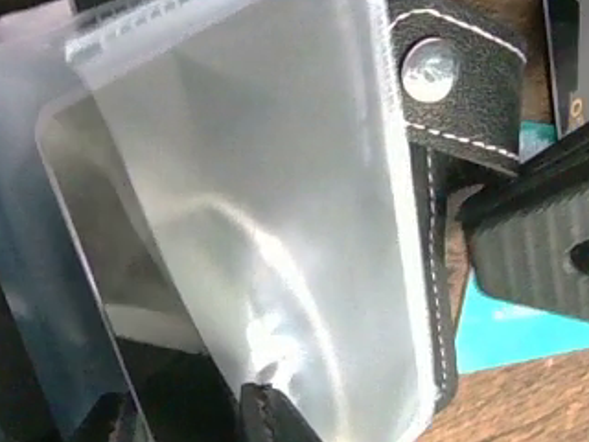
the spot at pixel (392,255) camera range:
115 mm.
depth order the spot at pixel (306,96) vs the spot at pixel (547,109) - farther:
The spot at pixel (547,109).
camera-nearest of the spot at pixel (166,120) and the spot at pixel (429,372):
The spot at pixel (166,120).
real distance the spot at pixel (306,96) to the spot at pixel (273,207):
15 mm.
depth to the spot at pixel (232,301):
94 mm.
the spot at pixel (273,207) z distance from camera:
95 mm.
